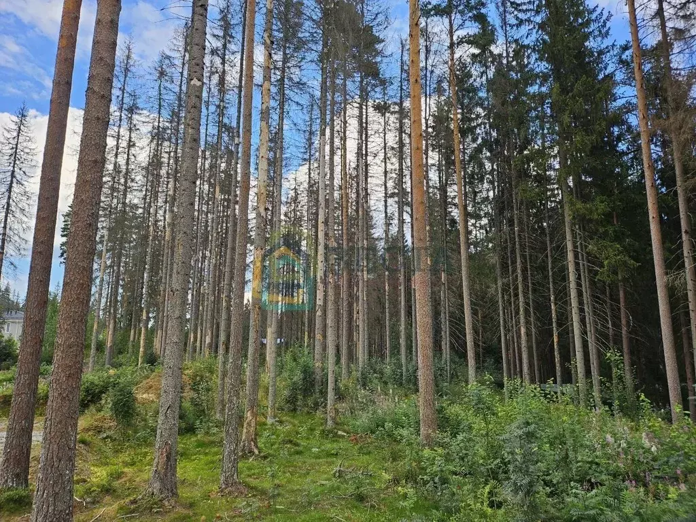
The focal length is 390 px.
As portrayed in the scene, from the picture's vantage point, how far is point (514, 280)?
19219 mm

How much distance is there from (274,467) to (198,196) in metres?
17.5

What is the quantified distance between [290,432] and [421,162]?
24.2 ft

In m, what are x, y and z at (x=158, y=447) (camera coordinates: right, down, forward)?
(-2.61, 2.56, 5.37)

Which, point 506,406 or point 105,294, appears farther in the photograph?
point 105,294

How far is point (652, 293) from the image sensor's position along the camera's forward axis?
1561 cm

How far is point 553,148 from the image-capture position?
14.0 metres

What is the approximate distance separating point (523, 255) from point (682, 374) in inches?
313

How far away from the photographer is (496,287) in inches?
744

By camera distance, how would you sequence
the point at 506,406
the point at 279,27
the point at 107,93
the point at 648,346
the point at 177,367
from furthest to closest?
the point at 648,346 → the point at 279,27 → the point at 506,406 → the point at 177,367 → the point at 107,93

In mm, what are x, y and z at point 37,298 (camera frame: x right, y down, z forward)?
(-4685, 558, 5887)

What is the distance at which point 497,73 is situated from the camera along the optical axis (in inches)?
623

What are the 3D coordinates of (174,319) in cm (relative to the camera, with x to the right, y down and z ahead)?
(-251, 84, 564)

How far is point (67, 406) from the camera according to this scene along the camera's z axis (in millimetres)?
4121

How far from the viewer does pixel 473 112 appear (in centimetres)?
1614

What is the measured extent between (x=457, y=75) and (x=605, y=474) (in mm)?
13973

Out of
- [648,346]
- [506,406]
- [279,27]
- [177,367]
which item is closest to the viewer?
[177,367]

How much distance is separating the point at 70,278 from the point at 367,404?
955 centimetres

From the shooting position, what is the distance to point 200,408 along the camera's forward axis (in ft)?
34.5

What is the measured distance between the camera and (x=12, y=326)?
48.6 m

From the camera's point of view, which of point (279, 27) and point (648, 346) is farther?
point (648, 346)

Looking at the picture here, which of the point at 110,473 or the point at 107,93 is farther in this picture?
the point at 110,473

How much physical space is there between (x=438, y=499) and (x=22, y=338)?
247 inches
